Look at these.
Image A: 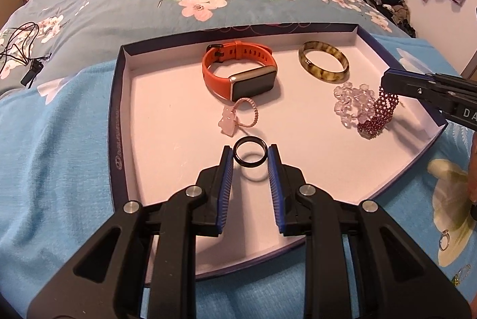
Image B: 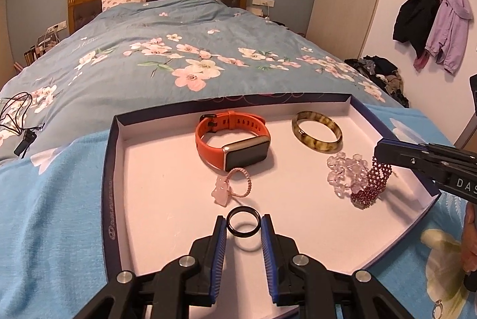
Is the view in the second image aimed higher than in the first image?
yes
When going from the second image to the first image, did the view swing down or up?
down
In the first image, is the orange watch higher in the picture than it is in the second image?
yes
